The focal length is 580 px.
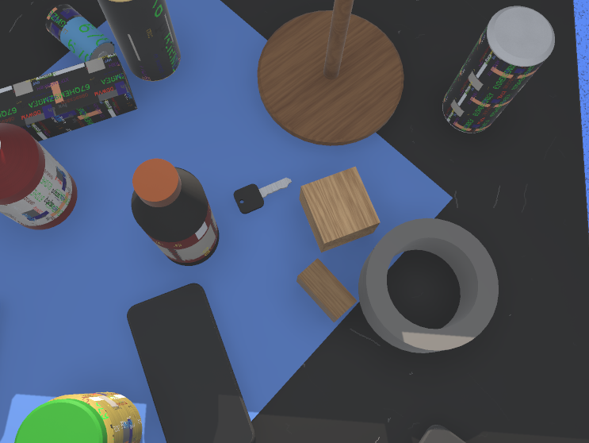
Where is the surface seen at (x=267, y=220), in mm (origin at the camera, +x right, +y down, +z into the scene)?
(-25, -1, 543)

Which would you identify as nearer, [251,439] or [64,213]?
[251,439]

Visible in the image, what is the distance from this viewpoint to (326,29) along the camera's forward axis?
58.2 cm

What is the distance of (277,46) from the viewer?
0.575 metres

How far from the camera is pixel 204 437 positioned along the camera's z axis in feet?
1.588

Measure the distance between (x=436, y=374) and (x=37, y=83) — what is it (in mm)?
443

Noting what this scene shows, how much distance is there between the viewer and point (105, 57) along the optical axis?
0.541m

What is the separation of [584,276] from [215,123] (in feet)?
1.228

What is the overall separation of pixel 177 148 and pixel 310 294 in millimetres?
188

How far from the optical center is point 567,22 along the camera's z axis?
2.000 feet

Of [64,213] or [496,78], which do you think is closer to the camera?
[496,78]

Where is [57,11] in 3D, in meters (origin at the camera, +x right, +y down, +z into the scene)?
(-0.227, -0.201, 0.556)

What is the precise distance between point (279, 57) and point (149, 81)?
131 millimetres

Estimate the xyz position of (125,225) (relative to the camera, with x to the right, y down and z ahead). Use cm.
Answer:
(-15.6, 0.4, 53.7)

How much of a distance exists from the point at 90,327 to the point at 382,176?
29.9 centimetres

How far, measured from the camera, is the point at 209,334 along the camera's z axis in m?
0.506

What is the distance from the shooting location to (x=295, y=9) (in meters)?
0.604

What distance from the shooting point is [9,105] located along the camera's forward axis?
52.5 cm

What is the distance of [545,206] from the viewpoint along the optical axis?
556mm

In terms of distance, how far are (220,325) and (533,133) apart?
35.4 centimetres
